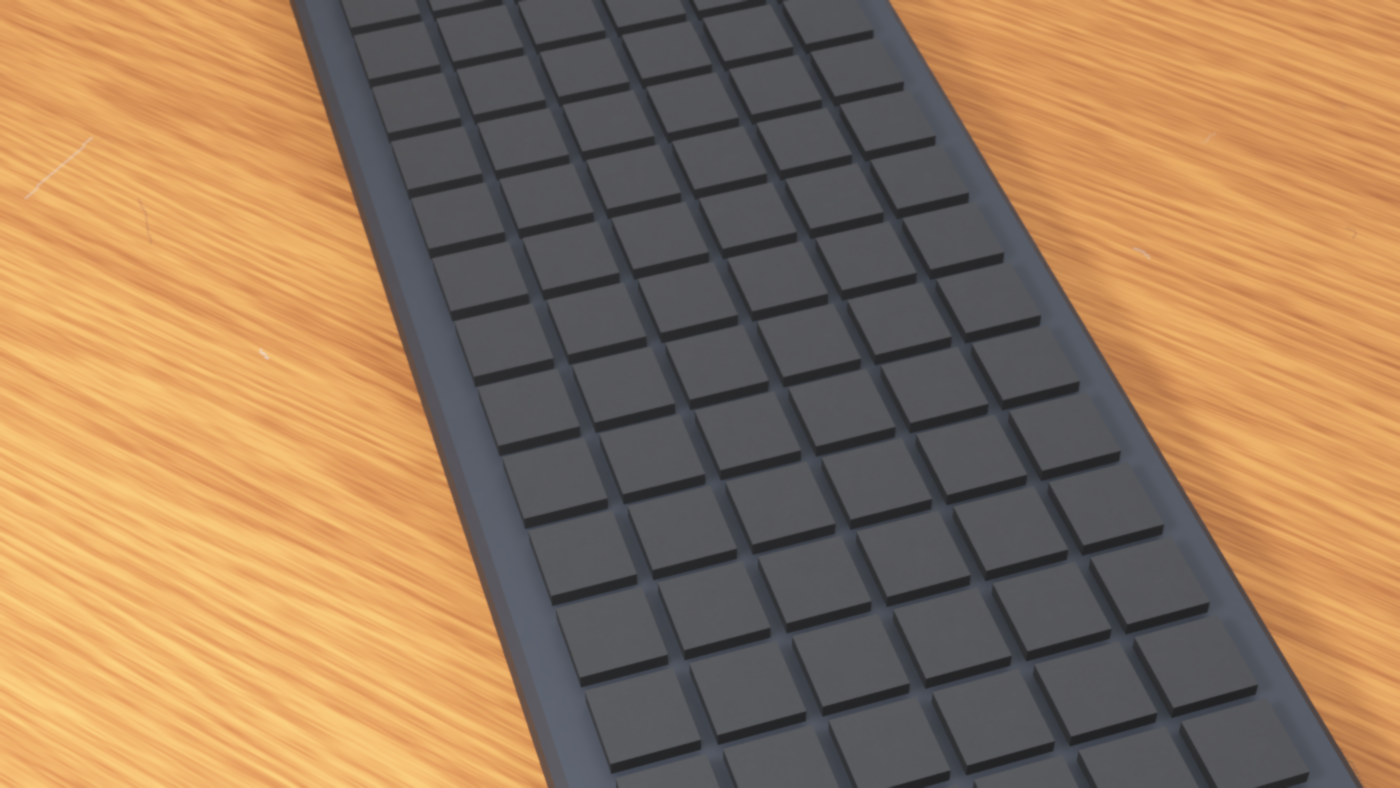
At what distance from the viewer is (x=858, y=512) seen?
44.9cm

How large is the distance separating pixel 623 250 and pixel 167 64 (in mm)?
136

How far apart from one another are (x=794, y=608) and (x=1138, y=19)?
8.17 inches

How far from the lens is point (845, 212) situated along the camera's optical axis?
50.5cm

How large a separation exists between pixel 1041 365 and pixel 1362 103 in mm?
129

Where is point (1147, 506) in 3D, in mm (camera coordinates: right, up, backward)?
(82, -21, -450)

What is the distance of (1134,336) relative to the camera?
503mm

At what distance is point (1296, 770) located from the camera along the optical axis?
0.410 m

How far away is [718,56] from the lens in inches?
21.40

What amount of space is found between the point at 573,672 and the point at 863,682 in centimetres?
5.1

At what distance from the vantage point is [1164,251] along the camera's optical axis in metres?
0.520

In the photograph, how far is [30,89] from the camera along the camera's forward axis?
1.844 ft

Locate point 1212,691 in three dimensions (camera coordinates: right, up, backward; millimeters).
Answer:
(88, -51, -421)

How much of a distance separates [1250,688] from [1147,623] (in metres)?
0.022

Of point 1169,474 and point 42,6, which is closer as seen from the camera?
point 1169,474

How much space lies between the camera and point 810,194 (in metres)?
0.509

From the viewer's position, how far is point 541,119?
1.727 feet

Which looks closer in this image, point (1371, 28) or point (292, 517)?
point (292, 517)

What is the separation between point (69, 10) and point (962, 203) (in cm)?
22.3

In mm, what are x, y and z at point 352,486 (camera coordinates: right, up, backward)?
(-68, -18, -478)

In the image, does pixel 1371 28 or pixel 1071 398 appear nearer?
pixel 1071 398
